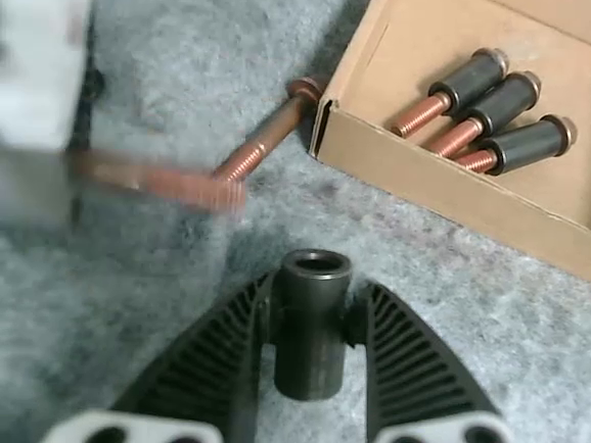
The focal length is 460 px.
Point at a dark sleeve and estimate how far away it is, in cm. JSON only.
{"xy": [309, 332], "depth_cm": 11.2}
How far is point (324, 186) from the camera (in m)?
0.196
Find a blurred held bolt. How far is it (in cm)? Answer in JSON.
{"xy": [154, 183], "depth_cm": 17.5}
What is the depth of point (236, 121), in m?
0.202
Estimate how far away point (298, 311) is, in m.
0.112
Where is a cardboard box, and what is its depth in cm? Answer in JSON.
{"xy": [460, 193], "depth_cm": 18.4}
